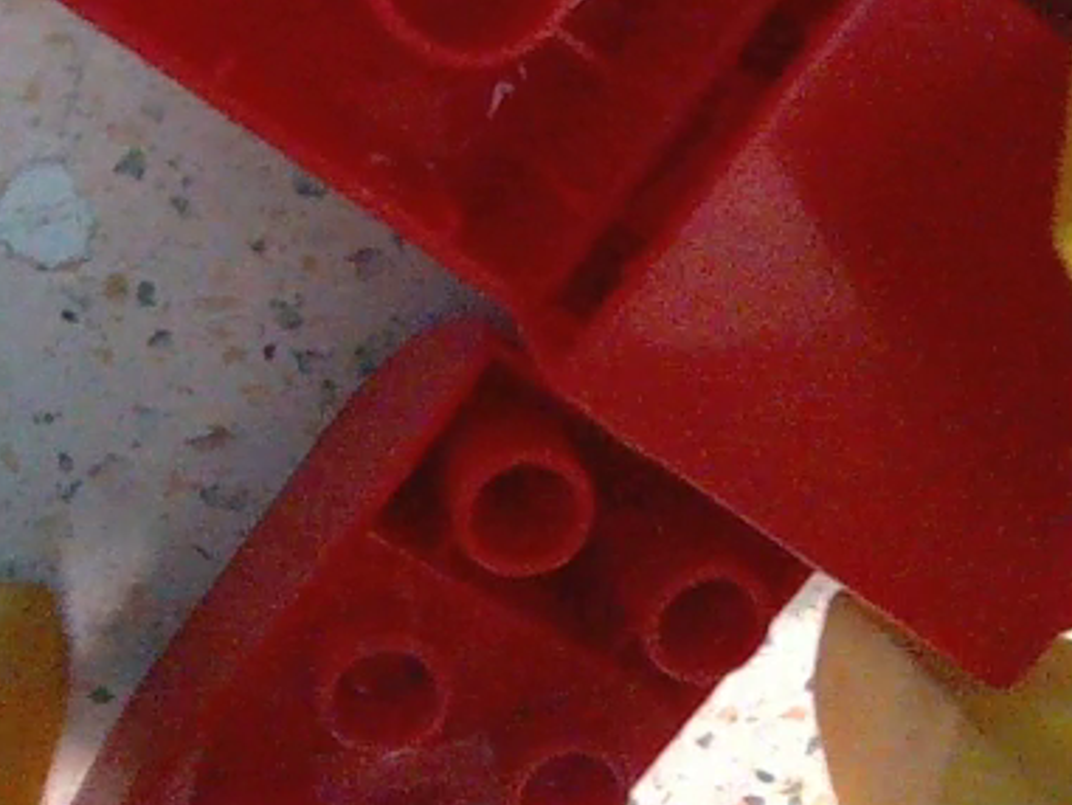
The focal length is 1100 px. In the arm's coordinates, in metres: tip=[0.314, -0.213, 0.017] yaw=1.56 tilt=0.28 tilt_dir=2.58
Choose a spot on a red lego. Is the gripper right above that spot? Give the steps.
Red lego: pixel (482, 609)
Where the gripper would land: (436, 645)
Gap right in the image ~ 0.001 m
Gap up in the image ~ 0.012 m
Image right, in the arm's axes = (cos(yaw), sin(yaw)) = (cos(1.56), sin(1.56)) = (0.011, 1.000)
Image up, in the arm's axes = (-sin(yaw), cos(yaw)) = (-1.000, 0.011)
Move = gap right * image right + gap up * image up = 0.001 * (0.011, 1.000) + 0.012 * (-1.000, 0.011) = (-0.012, 0.001) m
Goal = tip + move = (0.314, -0.213) + (-0.012, 0.001) = (0.302, -0.212) m
Length of the move = sqrt((-0.012)**2 + 0.001**2) = 0.012 m
Lined up (within 0.02 m)? 0.012 < 0.02, so yes
